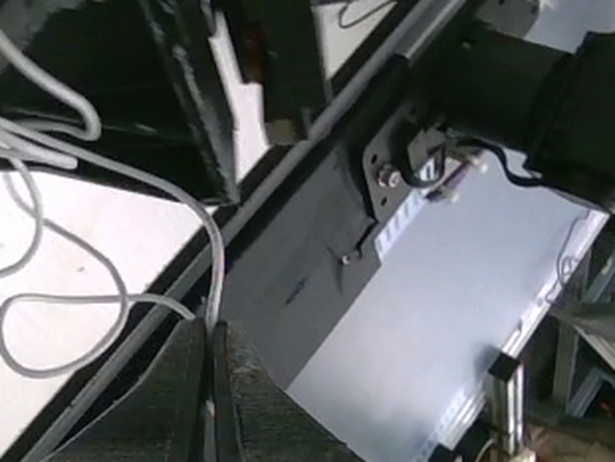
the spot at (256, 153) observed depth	37.1cm
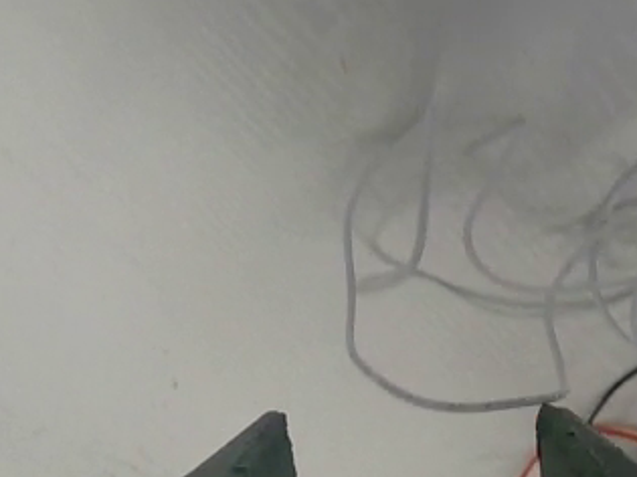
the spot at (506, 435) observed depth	23.3cm
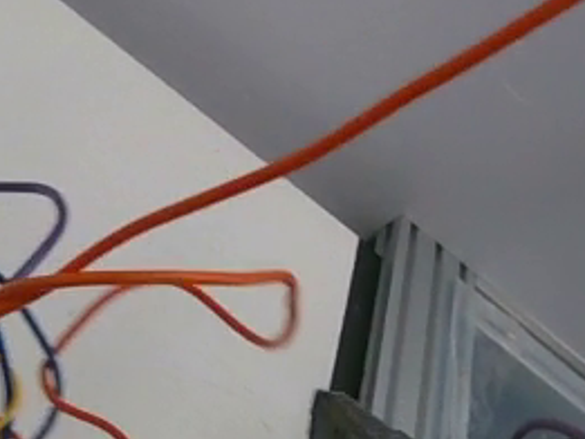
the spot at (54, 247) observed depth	49.1cm
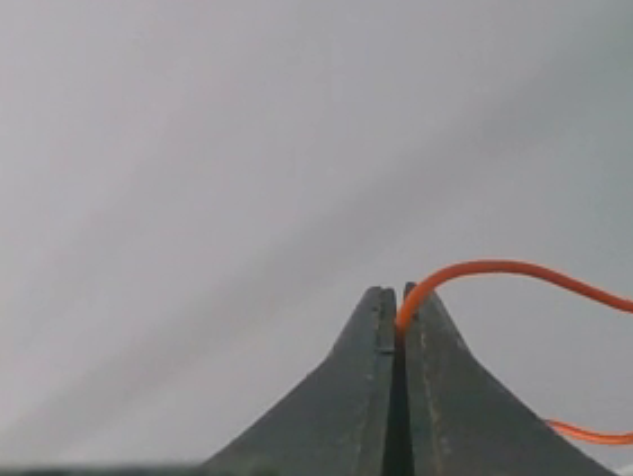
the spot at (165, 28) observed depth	85.2cm
